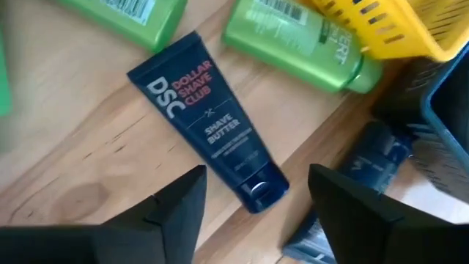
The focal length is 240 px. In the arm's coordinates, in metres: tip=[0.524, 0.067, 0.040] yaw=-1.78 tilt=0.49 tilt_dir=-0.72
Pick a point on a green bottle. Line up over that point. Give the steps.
Green bottle: at (275, 29)
Where the gripper would land: (252, 169)
Gap right in the image ≈ 0.012 m
Gap up in the image ≈ 0.075 m
Image right, in the arm's axes = (cos(yaw), sin(yaw)) = (cos(-1.78), sin(-1.78)) = (-0.208, -0.978)
Image up, in the arm's axes = (-sin(yaw), cos(yaw)) = (0.978, -0.208)
Move = gap right · image right + gap up · image up = 0.012 · (-0.208, -0.978) + 0.075 · (0.978, -0.208) = (0.071, -0.027) m
Target = tip + move = (0.524, 0.067) + (0.071, -0.027) = (0.595, 0.040) m
Distance to move = √(0.071² + (-0.027)²) = 0.076 m
Lined up before moving (within 0.02 m)? 0.076 ≥ 0.02, so no
